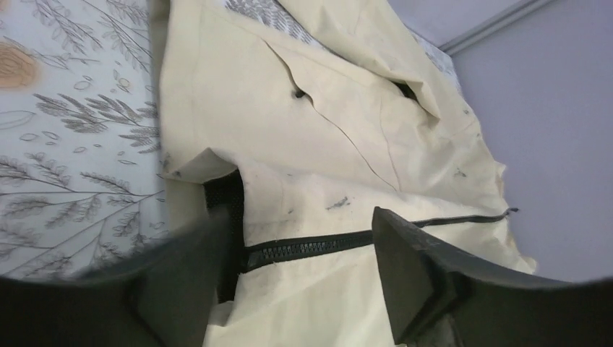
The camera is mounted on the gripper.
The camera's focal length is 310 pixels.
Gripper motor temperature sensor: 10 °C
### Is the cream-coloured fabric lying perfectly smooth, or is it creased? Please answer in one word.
Creased

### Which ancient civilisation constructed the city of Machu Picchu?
Machu Picchu was constructed by the Inca civilisation.

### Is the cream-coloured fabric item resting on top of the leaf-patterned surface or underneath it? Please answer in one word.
Top

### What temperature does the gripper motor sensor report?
The gripper motor sensor reports a temperature of 10 °C.

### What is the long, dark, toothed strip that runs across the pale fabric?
The long, dark, toothed strip is a zipper.

